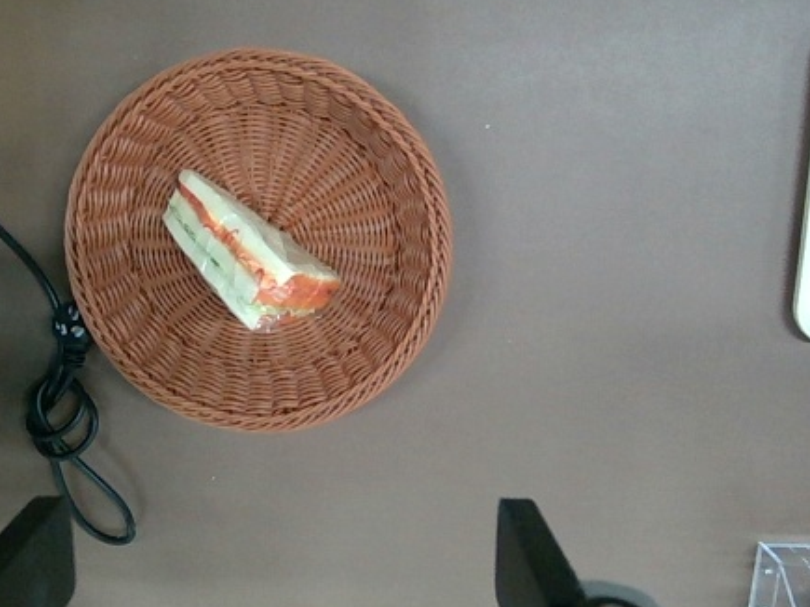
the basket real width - 293 mm
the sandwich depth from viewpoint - 493 mm
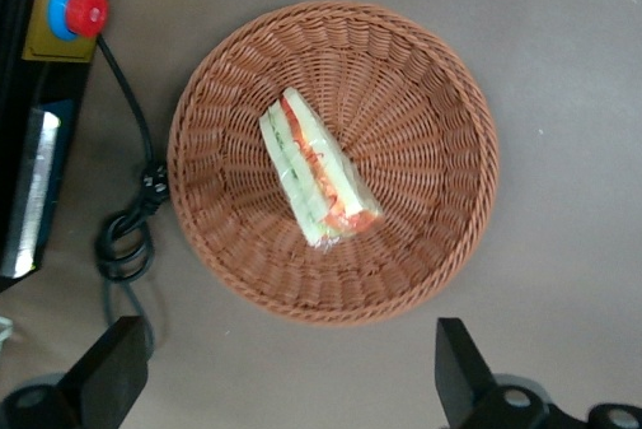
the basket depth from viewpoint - 478 mm
